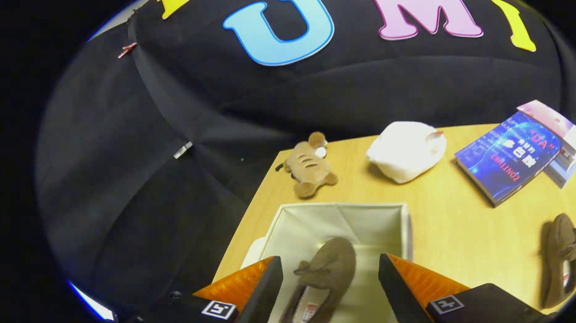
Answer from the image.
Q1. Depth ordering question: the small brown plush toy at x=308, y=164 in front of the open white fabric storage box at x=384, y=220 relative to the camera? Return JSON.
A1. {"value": false}

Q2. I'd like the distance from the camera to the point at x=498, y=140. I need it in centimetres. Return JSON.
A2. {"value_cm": 26.1}

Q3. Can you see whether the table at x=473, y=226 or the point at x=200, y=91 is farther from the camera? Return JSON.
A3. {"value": "point at x=200, y=91"}

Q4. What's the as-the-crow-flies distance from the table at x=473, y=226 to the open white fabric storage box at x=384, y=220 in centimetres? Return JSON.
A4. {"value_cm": 20.3}

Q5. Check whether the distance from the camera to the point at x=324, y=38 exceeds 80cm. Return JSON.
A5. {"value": false}

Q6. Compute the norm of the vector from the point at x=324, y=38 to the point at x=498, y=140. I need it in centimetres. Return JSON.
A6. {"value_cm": 54.6}

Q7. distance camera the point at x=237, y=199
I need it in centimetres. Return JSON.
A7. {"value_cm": 97.9}

